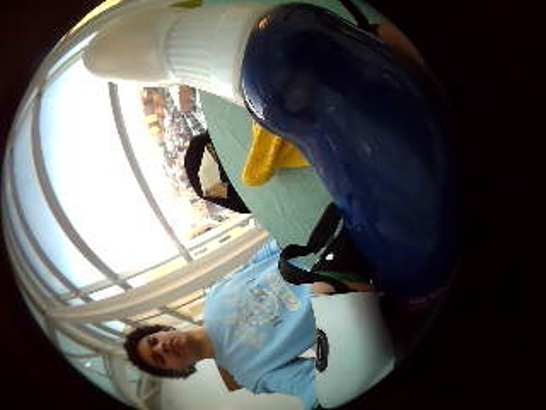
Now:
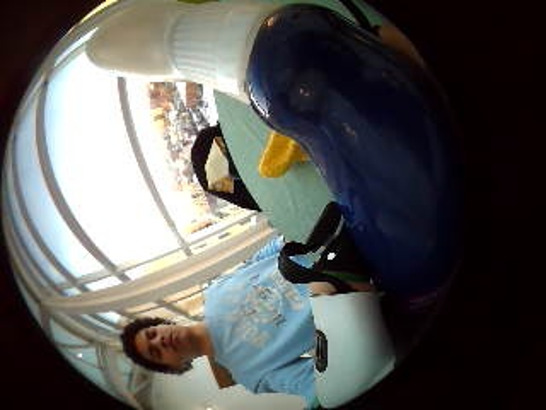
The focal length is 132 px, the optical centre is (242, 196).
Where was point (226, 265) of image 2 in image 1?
[226, 269]
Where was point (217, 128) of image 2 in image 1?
[207, 135]
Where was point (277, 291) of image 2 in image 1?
[272, 293]
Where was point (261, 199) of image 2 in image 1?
[250, 204]
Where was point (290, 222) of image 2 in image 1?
[279, 227]
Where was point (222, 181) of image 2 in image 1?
[216, 187]
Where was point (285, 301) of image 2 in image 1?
[281, 303]
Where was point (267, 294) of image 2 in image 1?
[263, 297]
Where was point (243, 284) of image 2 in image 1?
[240, 287]
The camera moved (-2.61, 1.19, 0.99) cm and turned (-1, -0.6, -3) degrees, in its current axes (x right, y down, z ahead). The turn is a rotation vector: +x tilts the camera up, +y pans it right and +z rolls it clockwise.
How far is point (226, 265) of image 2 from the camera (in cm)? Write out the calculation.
Match in image 1: (226, 269)
Lens distortion: too large to triangulate
Depth by eye ~ 146.0 cm
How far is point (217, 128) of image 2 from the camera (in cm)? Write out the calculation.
Match in image 1: (207, 135)
Lens distortion: small
Corrected for the turn = (207, 135) rotated by (1, 0.6, 3) degrees = (212, 131)
Parallax in x = 212 - 217 = -5 px, too small to triangulate
Depth by eye ~ 79.3 cm
